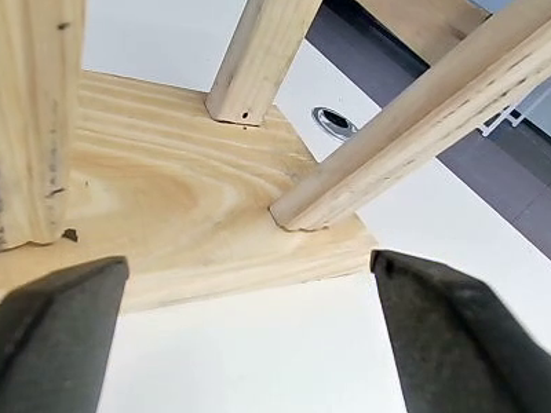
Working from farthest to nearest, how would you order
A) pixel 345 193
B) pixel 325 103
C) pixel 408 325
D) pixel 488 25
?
pixel 325 103, pixel 345 193, pixel 488 25, pixel 408 325

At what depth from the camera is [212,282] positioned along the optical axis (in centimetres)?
17.9

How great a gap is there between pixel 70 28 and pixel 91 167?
95 millimetres

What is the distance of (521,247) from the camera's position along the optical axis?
35.8 cm

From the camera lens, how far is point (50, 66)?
0.328ft

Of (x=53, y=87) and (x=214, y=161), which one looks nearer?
(x=53, y=87)

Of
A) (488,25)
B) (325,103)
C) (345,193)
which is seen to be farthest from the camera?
(325,103)

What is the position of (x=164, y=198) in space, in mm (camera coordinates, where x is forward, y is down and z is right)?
(190, -3, -51)

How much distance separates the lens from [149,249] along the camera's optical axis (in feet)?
0.545

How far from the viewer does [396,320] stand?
9.1 centimetres

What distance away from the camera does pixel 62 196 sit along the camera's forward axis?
13.1 cm

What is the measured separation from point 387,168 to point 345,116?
0.225m

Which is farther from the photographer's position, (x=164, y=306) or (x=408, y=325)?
(x=164, y=306)

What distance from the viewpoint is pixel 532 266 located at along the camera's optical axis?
343 millimetres

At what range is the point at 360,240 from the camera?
238 mm

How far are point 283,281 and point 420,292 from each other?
0.130m

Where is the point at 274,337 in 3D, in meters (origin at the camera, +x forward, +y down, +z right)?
(0.186, 0.059, 0.000)

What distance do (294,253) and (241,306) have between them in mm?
38

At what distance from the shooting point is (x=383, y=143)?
0.556 ft

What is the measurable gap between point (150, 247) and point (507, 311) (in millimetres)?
133

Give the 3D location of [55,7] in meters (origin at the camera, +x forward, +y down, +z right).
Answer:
(0.092, -0.044, -0.049)

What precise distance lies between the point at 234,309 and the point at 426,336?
0.393 ft

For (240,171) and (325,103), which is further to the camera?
(325,103)
